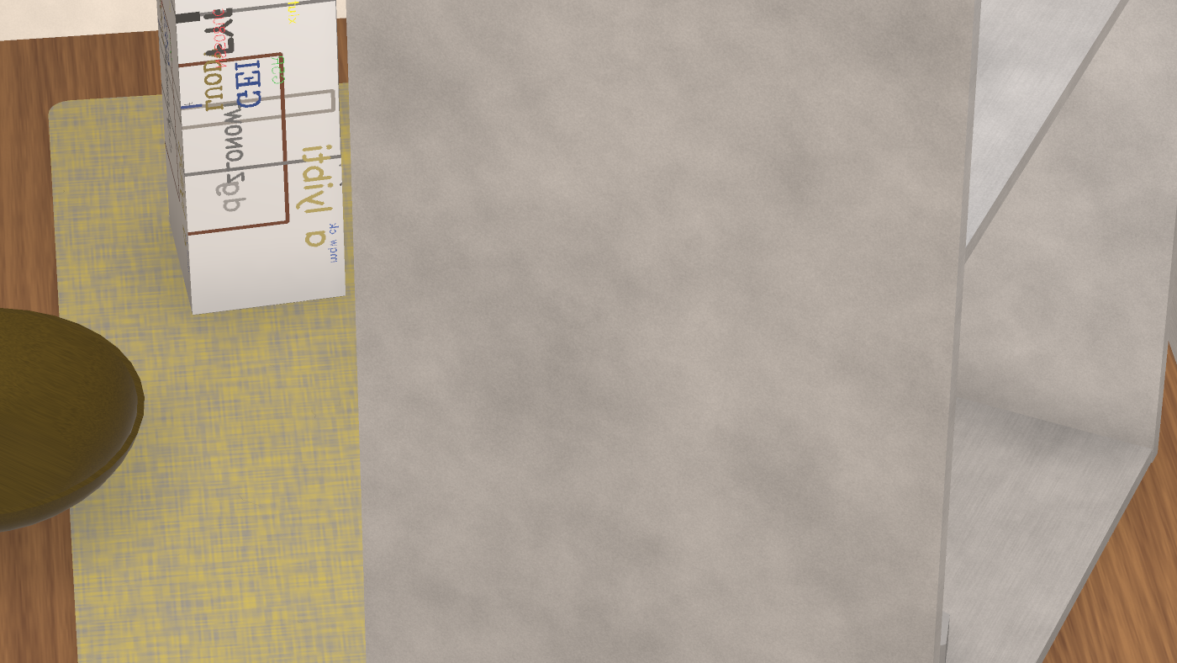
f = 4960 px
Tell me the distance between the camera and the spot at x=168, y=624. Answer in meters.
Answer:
2.1 meters
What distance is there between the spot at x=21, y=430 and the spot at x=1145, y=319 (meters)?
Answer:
0.5 meters
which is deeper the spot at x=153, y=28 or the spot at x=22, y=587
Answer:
The spot at x=153, y=28
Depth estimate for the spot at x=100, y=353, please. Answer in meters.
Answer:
2.2 meters
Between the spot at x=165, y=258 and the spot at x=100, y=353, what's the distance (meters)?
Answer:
0.1 meters
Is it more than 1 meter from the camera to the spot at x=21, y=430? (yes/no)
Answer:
Yes
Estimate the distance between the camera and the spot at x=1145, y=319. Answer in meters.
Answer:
2.1 meters
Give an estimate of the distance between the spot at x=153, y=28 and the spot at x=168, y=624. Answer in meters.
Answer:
0.6 meters
